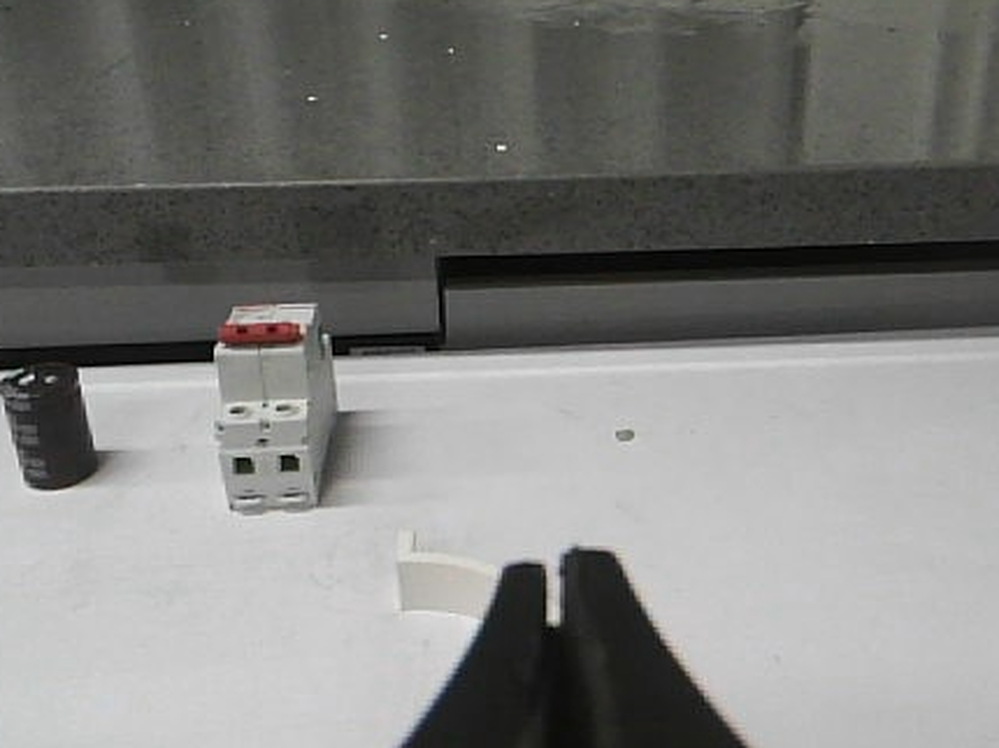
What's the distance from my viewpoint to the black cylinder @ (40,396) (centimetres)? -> 46.1
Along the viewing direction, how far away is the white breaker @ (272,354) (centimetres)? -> 45.4
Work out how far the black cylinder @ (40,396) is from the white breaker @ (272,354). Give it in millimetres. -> 96
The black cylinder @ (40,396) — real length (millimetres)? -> 54
